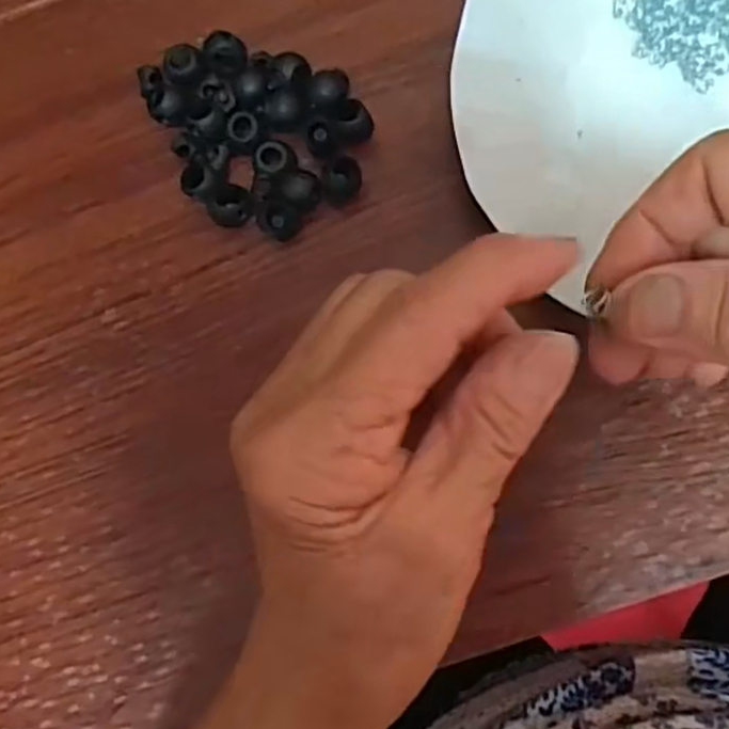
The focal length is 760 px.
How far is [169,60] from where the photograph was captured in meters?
0.286

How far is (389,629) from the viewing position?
0.171m

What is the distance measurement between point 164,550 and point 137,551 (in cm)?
1.0

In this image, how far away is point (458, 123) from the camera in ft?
0.839

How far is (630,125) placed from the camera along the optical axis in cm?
27.0

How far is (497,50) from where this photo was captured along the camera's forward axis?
0.265 metres

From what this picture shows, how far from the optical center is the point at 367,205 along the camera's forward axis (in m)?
0.281

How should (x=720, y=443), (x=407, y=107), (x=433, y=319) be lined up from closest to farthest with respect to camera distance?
(x=433, y=319) → (x=720, y=443) → (x=407, y=107)

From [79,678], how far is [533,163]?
239 mm

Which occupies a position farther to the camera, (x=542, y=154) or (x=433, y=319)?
(x=542, y=154)

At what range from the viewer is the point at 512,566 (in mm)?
264

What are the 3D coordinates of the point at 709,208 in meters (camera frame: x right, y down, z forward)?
(0.083, -0.037, 0.180)

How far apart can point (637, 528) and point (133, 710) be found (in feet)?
0.608

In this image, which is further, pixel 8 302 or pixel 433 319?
pixel 8 302

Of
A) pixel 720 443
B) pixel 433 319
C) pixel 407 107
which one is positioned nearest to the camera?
pixel 433 319

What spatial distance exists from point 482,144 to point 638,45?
72mm

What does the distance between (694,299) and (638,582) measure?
126 millimetres

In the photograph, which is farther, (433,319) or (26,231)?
(26,231)

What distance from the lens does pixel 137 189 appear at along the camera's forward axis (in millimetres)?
286

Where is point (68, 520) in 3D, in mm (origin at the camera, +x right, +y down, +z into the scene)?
(-107, 56, 282)

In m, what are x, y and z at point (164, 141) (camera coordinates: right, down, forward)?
(-0.075, -0.084, 0.284)

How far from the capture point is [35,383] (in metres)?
0.287

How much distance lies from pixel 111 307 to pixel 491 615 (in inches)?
6.89
